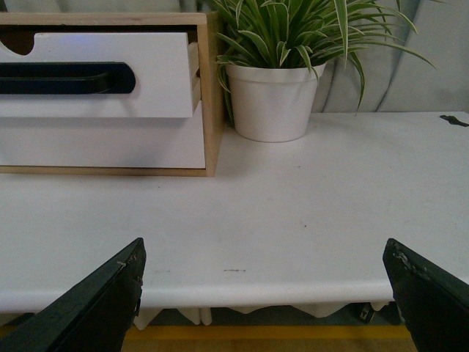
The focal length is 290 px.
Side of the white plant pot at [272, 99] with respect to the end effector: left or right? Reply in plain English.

To line up with the white plant pot, the gripper must shift right.

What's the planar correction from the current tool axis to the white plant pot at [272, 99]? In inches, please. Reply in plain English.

To line the gripper up with the white plant pot at [272, 99] in its own frame, it should move 2.1 in right and 2.3 in down.

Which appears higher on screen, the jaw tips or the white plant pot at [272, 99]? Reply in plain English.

In the photo, the white plant pot at [272, 99] appears higher than the jaw tips.

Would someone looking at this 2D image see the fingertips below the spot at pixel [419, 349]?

No.

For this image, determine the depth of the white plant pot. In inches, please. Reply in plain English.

Relative to the camera, the white plant pot sits at a depth of 19.0 in.

